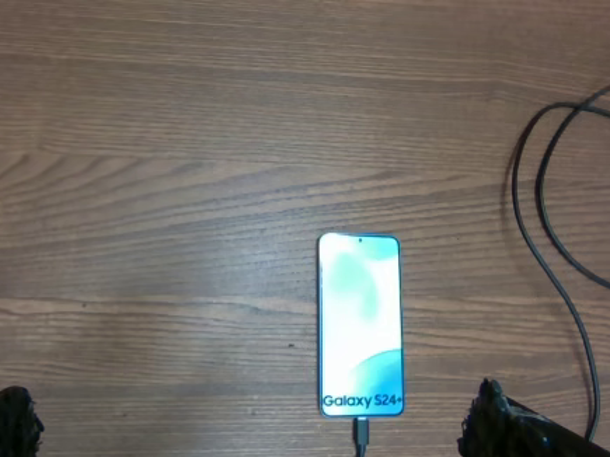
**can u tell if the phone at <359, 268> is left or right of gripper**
right

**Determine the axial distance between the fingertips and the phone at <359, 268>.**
0.290 metres

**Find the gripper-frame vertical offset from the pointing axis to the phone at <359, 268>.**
0.120 metres down

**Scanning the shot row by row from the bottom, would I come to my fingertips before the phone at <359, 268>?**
yes

